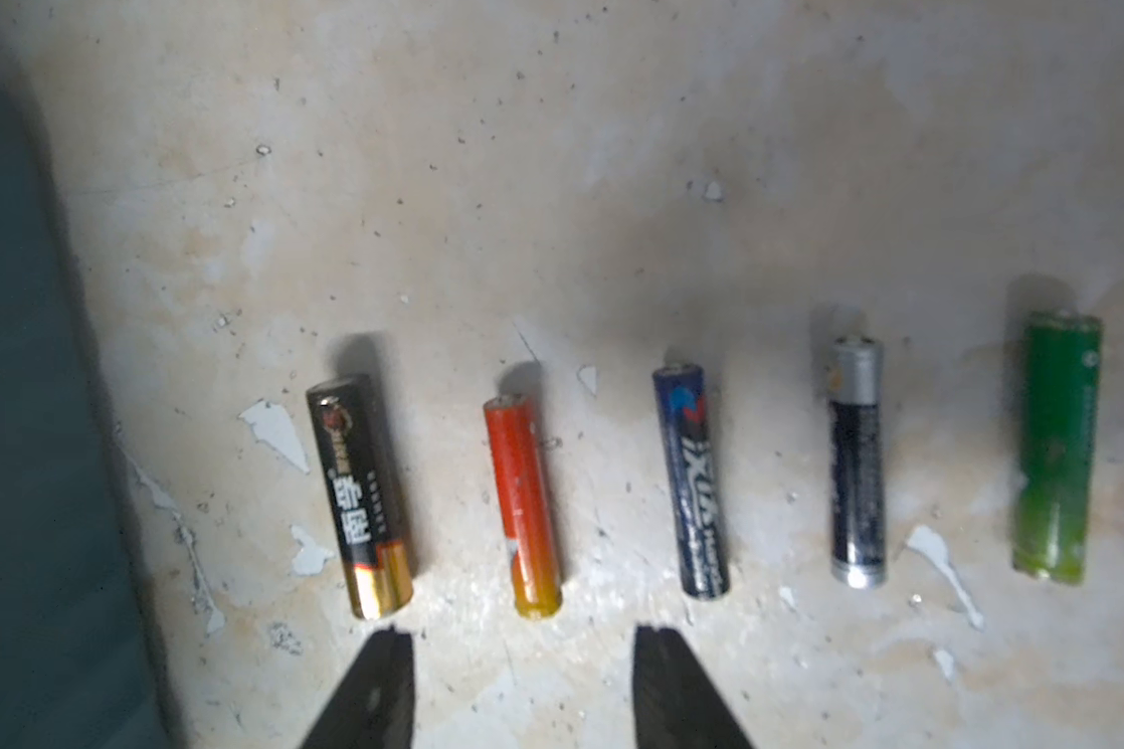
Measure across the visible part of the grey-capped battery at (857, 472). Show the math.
Physical size ≈ 4.3 cm
Opposite edges: (855, 337), (859, 588)
Size in pixels = √((859 − 855)² + (588 − 337)²) = 251 px
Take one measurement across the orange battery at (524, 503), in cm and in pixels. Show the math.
Physical size ≈ 4.4 cm
Opposite edges: (507, 395), (542, 617)
Size in pixels = √((542 − 507)² + (617 − 395)²) = 225 px
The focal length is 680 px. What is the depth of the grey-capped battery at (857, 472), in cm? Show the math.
Depth = focal length × physical size / size in pixels = 680 × 4.3 / 251 = 11.6 cm
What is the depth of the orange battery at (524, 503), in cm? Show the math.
Depth = focal length × physical size / size in pixels = 680 × 4.4 / 225 = 13.3 cm
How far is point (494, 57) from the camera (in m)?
0.14
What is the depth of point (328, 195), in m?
0.15
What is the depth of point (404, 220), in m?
0.15
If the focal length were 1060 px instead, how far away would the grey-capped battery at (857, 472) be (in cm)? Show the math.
Depth = focal length × physical size / size in pixels = 1060 × 4.3 / 251 = 18.2 cm
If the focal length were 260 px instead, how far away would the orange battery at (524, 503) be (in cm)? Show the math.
Depth = focal length × physical size / size in pixels = 260 × 4.4 / 225 = 5.1 cm
